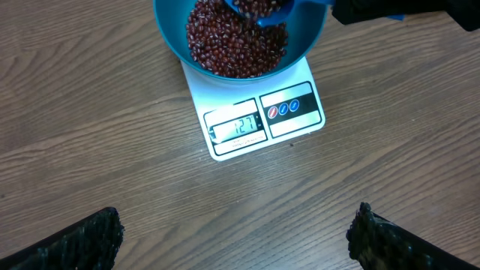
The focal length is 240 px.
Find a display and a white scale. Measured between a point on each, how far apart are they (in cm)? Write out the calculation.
Display: at (237, 127), depth ≈ 30.3 cm
White scale: at (256, 113), depth ≈ 30.3 cm
Gap across the image ≈ 2.9 cm
Depth gap = 30.3 - 30.3 = 0.0 cm
Distance = √(gap across the image² + depth gap²) = √(2.9² + 0.0²) = 2.9 cm
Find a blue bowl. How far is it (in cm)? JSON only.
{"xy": [305, 22], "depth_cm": 26.8}
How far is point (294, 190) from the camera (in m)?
0.314
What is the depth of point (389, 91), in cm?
33.0
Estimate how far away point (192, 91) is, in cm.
30.2
